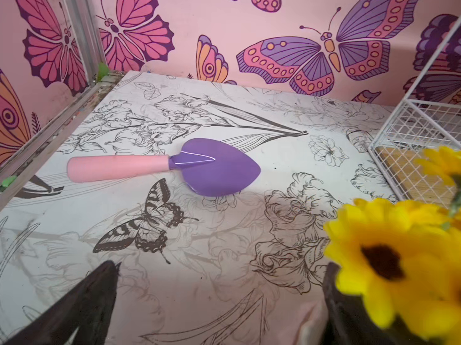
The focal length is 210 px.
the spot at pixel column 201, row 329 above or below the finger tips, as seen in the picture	below
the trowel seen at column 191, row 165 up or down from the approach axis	down
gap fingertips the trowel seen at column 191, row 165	14.1 cm
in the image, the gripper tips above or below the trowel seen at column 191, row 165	below
